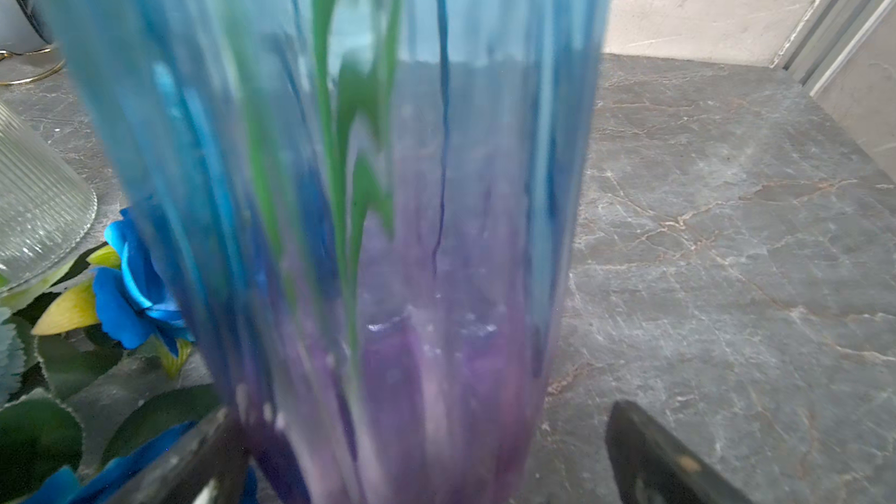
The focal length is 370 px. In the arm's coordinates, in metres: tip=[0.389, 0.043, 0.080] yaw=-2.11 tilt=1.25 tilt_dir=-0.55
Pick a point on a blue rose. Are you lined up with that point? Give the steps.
Blue rose: at (138, 311)
Spot straight below the gripper: (431, 477)
Error right in the picture: about -0.119 m
Error up in the picture: about 0.044 m
Picture right, in the arm's axes = (cos(yaw), sin(yaw)) = (cos(-2.11), sin(-2.11)) = (-0.513, -0.858)
Picture up, in the arm's axes = (-sin(yaw), cos(yaw)) = (0.858, -0.513)
Move = error right * picture right + error up * picture up = -0.119 * (-0.513, -0.858) + 0.044 * (0.858, -0.513) = (0.099, 0.080) m
Goal = tip + move = (0.389, 0.043) + (0.099, 0.080) = (0.488, 0.123) m
Distance to move = sqrt(0.099^2 + 0.080^2) = 0.127 m
Lined up (within 0.02 m)? 0.127 >= 0.02, so no
